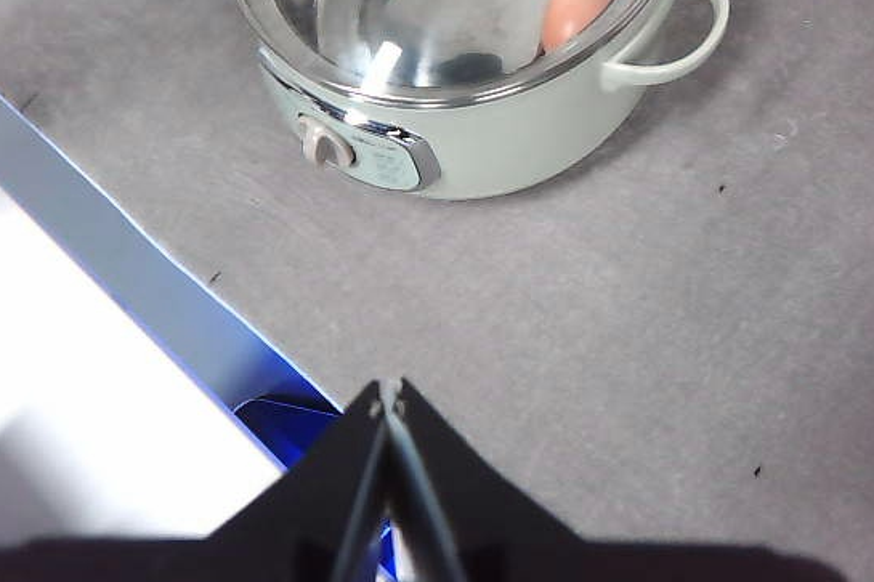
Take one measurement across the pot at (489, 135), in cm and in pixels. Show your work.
Real size: about 23.0 cm
Edge pixels: (257, 38), (722, 38)
Size in the image = 722 - 257 = 465 px
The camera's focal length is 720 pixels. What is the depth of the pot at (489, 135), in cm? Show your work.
Depth = focal length * real size / size in the image = 720 * 23.0 / 465 = 35.6 cm
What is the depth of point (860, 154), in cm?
43.7
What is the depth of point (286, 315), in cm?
47.6
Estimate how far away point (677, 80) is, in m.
0.473
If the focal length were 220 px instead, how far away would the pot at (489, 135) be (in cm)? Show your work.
Depth = focal length * real size / size in the image = 220 * 23.0 / 465 = 10.9 cm
